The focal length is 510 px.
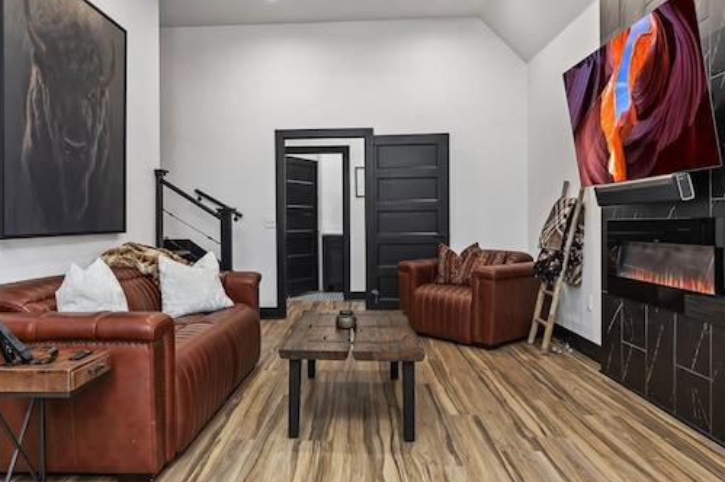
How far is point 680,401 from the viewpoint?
2.94m

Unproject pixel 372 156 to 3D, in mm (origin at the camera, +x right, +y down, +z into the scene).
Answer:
(110, -993, 5947)

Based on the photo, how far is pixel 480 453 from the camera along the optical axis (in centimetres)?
250

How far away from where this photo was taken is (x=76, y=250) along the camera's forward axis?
3.36 m

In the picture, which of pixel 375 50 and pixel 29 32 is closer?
pixel 29 32

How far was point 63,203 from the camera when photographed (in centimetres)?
308

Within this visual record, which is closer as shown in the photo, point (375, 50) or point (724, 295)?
point (724, 295)

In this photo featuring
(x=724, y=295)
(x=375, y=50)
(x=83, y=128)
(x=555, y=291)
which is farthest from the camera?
(x=375, y=50)

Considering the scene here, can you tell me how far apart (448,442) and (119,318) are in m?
1.68

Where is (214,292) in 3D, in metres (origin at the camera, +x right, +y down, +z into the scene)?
(-1.04, 0.36, 3.54)

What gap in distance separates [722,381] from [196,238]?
16.1 feet

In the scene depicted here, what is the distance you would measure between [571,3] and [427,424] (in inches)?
144

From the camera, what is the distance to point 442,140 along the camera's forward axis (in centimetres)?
590

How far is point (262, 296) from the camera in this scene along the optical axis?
234 inches

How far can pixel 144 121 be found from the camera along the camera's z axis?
435 centimetres

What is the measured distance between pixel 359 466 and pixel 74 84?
9.49 feet

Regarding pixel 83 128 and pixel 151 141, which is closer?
pixel 83 128

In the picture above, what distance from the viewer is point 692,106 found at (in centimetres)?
249

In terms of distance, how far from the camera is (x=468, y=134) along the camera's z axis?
19.5 feet

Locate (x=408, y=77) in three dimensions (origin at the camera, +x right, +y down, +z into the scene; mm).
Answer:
(532, -1902, 5932)

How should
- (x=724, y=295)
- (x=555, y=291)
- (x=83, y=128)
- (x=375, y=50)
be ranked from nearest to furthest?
(x=724, y=295), (x=83, y=128), (x=555, y=291), (x=375, y=50)

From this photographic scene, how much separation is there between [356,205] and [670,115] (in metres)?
5.19

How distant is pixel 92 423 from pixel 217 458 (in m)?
0.60
